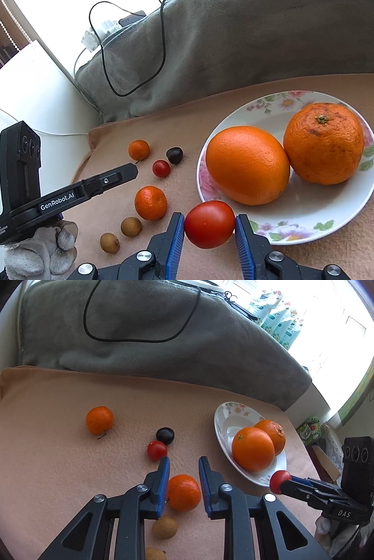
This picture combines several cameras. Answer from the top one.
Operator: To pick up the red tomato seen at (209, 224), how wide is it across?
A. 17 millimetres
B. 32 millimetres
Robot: B
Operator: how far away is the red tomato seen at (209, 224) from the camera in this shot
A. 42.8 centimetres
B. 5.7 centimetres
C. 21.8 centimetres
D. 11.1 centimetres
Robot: D
